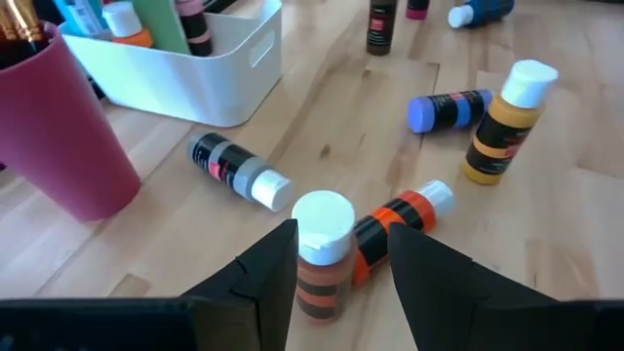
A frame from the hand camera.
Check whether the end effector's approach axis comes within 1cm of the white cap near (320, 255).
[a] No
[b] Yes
[a] No

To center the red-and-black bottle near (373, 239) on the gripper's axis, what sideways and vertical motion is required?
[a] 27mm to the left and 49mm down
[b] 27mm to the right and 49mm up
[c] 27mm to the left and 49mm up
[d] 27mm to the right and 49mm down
[d] 27mm to the right and 49mm down

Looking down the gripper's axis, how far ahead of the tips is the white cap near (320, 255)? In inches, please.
0.7in

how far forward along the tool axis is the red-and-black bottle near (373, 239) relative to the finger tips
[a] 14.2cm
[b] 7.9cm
[b] 7.9cm

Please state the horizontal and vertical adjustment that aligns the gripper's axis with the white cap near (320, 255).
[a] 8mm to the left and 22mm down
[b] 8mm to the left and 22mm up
[a] 8mm to the left and 22mm down

